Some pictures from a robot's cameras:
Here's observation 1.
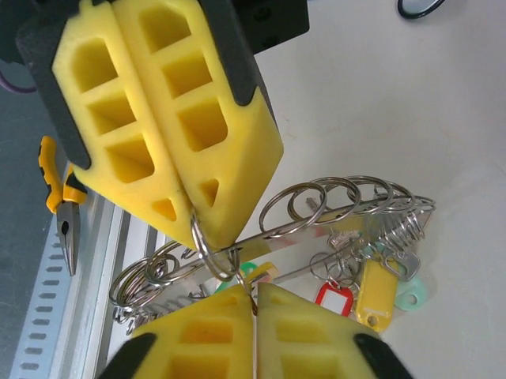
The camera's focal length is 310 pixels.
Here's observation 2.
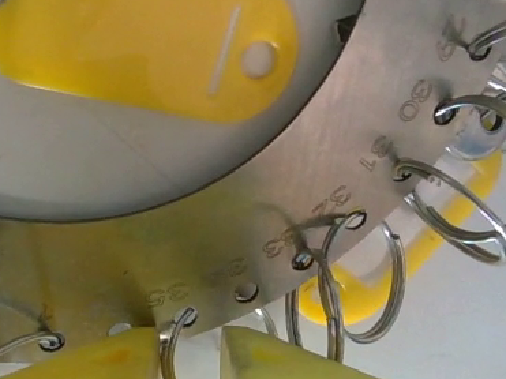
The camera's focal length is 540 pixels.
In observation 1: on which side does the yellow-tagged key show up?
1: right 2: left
1
